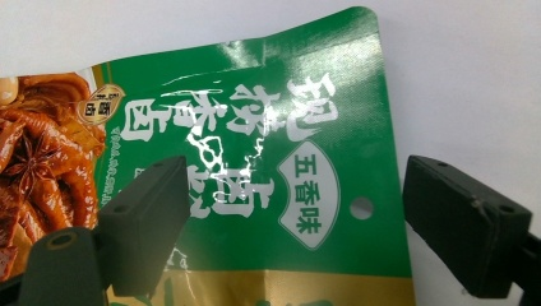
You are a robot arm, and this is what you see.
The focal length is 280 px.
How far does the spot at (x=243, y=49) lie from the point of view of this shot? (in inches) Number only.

5.2

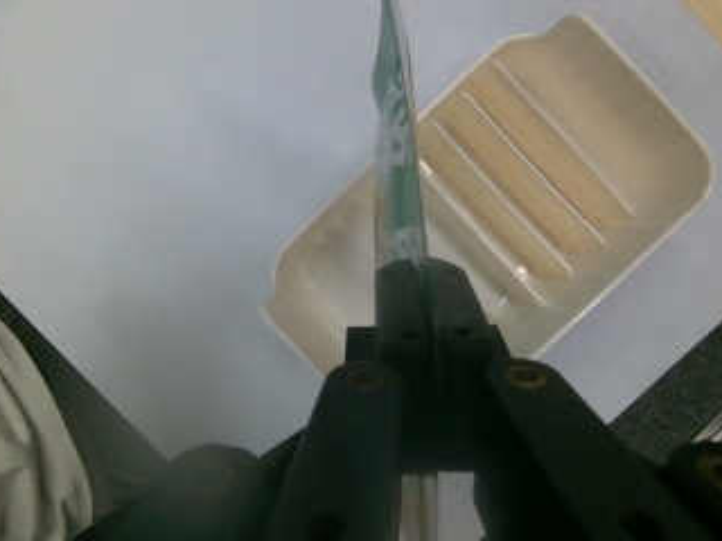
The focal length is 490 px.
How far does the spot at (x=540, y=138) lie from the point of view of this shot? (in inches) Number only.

12.2

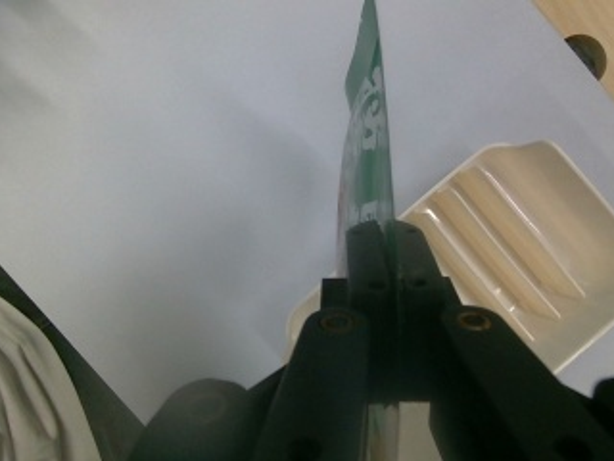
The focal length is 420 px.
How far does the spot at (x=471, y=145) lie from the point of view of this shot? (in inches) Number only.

13.8

